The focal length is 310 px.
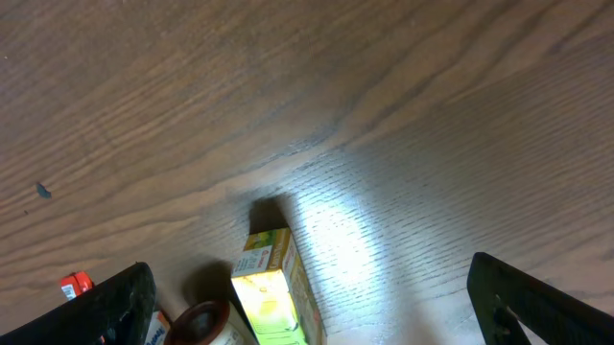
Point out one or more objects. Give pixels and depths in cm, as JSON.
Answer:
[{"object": "carton", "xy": [273, 297], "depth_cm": 22.1}]

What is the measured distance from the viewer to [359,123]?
0.227 metres

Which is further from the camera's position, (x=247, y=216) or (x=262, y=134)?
(x=247, y=216)

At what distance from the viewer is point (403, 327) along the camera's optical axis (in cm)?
29.5

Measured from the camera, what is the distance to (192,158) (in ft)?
0.811

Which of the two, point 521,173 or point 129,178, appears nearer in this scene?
point 521,173

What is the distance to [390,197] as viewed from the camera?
246mm

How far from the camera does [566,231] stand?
0.806 feet

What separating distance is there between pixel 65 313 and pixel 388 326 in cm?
29.0

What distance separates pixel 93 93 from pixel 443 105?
0.259 m

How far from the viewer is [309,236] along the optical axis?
26.5 centimetres

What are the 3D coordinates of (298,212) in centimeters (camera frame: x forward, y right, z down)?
(25.7, -0.4, 3.4)

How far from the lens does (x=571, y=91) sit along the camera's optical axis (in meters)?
0.208

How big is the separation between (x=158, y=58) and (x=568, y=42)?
0.901ft

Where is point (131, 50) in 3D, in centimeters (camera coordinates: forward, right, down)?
(22.0, -12.3, -8.6)

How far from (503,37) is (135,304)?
243 millimetres

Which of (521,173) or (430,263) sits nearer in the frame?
(521,173)

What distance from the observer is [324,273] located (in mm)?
278
